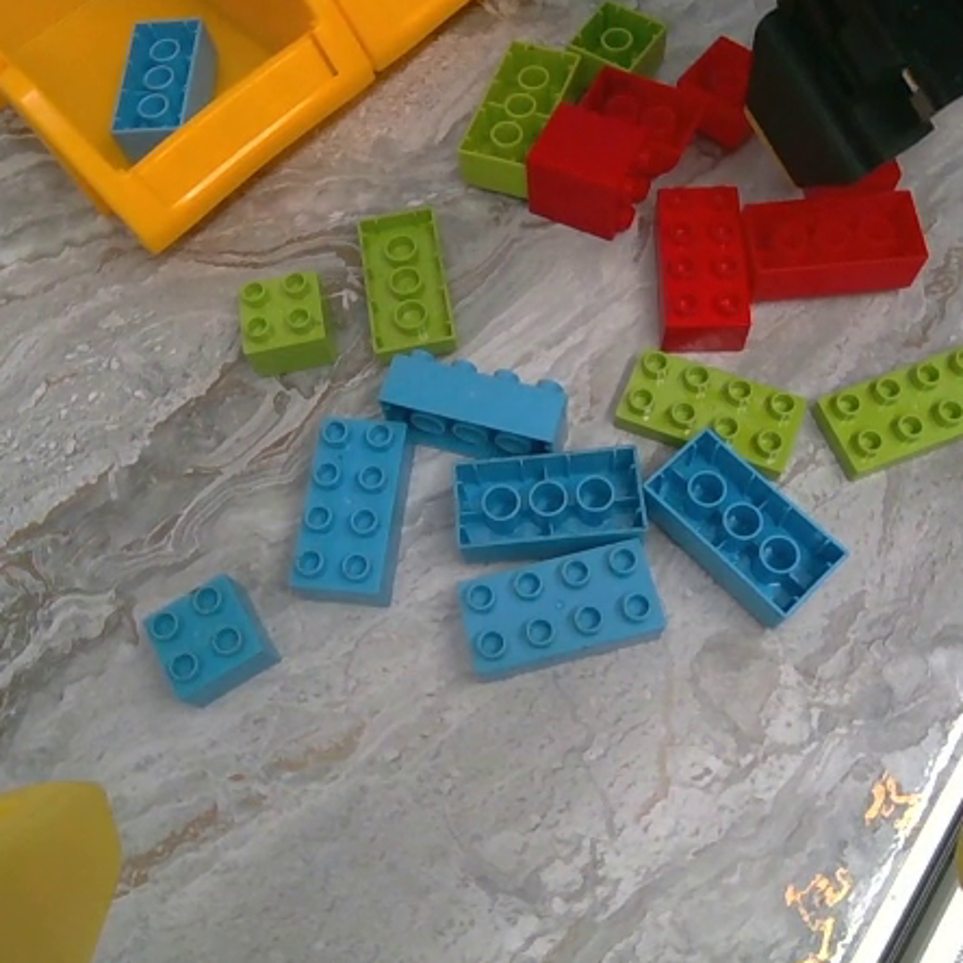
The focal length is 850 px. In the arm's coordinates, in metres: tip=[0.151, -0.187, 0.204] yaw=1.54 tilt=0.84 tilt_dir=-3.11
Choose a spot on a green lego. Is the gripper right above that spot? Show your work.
Green lego: pixel (404, 265)
Spot straight below the gripper: (577, 849)
Gap right in the image ≈ -0.064 m
Gap up in the image ≈ 0.216 m
Image right, in the arm's axes = (cos(yaw), sin(yaw)) = (cos(1.54), sin(1.54)) = (0.031, 1.000)
Image up, in the arm's axes = (-sin(yaw), cos(yaw)) = (-1.000, 0.031)
Move = gap right × image right + gap up × image up = -0.064 × (0.031, 1.000) + 0.216 × (-1.000, 0.031) = (-0.218, -0.057) m
Target = tip + move = (0.151, -0.187) + (-0.218, -0.057) = (-0.067, -0.244) m
Length of the move = √((-0.218)² + (-0.057)²) = 0.225 m
Lined up (within 0.02 m)? 0.225 ≥ 0.02, so no
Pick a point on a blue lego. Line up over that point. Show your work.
Blue lego: pixel (751, 536)
Spot straight below the gripper: (577, 849)
Gap right in the image ≈ 0.060 m
Gap up in the image ≈ 0.096 m
Image right, in the arm's axes = (cos(yaw), sin(yaw)) = (cos(1.54), sin(1.54)) = (0.031, 1.000)
Image up, in the arm's axes = (-sin(yaw), cos(yaw)) = (-1.000, 0.031)
Move = gap right × image right + gap up × image up = 0.060 × (0.031, 1.000) + 0.096 × (-1.000, 0.031) = (-0.094, 0.063) m
Target = tip + move = (0.151, -0.187) + (-0.094, 0.063) = (0.057, -0.124) m
Length of the move = √((-0.094)² + 0.063²) = 0.113 m
Already lined up (within 0.02 m)? 0.113 ≥ 0.02, so no
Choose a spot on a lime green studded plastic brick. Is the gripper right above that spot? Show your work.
Lime green studded plastic brick: pixel (914, 411)
Spot straight below the gripper: (577, 849)
Gap right in the image ≈ 0.125 m
Gap up in the image ≈ 0.146 m
Image right, in the arm's axes = (cos(yaw), sin(yaw)) = (cos(1.54), sin(1.54)) = (0.031, 1.000)
Image up, in the arm's axes = (-sin(yaw), cos(yaw)) = (-1.000, 0.031)
Move = gap right × image right + gap up × image up = 0.125 × (0.031, 1.000) + 0.146 × (-1.000, 0.031) = (-0.142, 0.130) m
Target = tip + move = (0.151, -0.187) + (-0.142, 0.130) = (0.009, -0.057) m
Length of the move = √((-0.142)² + 0.130²) = 0.193 m
Lined up (within 0.02 m)? 0.193 ≥ 0.02, so no
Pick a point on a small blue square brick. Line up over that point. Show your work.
Small blue square brick: pixel (211, 640)
Spot straight below the gripper: (577, 849)
Gap right in the image ≈ -0.117 m
Gap up in the image ≈ 0.062 m
Image right, in the arm's axes = (cos(yaw), sin(yaw)) = (cos(1.54), sin(1.54)) = (0.031, 1.000)
Image up, in the arm's axes = (-sin(yaw), cos(yaw)) = (-1.000, 0.031)
Move = gap right × image right + gap up × image up = -0.117 × (0.031, 1.000) + 0.062 × (-1.000, 0.031) = (-0.066, -0.115) m
Target = tip + move = (0.151, -0.187) + (-0.066, -0.115) = (0.085, -0.302) m
Length of the move = √((-0.066)² + (-0.115)²) = 0.133 m
Already lined up (within 0.02 m)? 0.133 ≥ 0.02, so no
